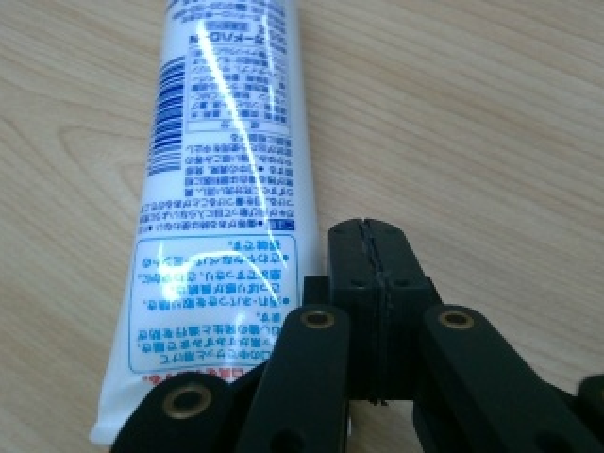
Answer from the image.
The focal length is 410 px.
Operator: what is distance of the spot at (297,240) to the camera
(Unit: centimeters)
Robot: 9.7 centimeters
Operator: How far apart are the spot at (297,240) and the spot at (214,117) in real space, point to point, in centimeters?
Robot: 4.0 centimeters
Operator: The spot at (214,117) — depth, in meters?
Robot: 0.109 meters
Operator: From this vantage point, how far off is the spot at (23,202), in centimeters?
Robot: 13.5 centimeters
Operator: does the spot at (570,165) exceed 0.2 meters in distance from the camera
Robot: Nope
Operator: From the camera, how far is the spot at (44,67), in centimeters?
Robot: 15.5 centimeters
